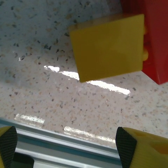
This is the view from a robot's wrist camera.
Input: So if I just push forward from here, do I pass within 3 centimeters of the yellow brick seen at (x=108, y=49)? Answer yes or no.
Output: no
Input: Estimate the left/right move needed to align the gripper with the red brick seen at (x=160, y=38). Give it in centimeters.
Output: right 5.0 centimeters
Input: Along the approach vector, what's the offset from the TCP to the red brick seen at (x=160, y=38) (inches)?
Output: 0.3 inches
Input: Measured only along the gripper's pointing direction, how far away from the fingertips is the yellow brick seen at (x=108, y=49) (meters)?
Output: 0.008 meters
